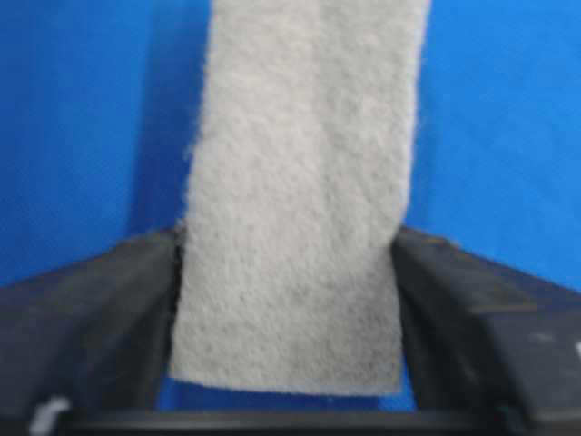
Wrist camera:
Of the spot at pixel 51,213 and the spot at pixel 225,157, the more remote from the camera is the spot at pixel 51,213.
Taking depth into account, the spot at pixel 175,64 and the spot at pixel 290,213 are 6.4 cm apart.
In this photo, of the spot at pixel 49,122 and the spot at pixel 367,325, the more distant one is the spot at pixel 49,122.
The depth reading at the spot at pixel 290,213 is 10.9 cm.
